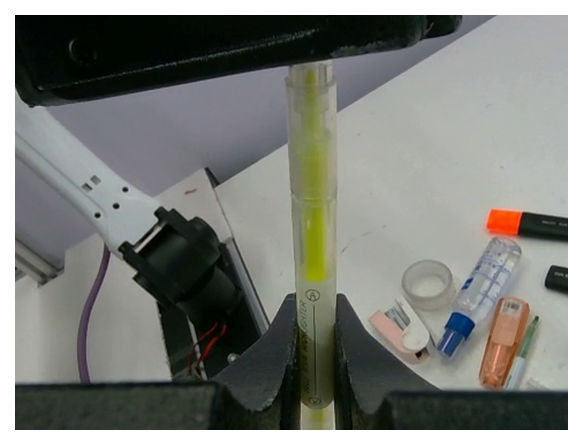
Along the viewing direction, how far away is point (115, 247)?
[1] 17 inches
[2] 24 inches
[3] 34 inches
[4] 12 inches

[1]

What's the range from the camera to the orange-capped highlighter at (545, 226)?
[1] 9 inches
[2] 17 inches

[2]

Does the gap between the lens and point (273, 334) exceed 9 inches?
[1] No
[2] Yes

[1]

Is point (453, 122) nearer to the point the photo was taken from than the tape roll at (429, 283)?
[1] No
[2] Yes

[1]

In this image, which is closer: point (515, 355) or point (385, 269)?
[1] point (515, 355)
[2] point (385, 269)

[1]

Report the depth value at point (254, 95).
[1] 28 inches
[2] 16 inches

[1]

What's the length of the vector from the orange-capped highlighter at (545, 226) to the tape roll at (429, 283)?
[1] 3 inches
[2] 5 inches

[2]

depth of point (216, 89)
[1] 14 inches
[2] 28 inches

[2]

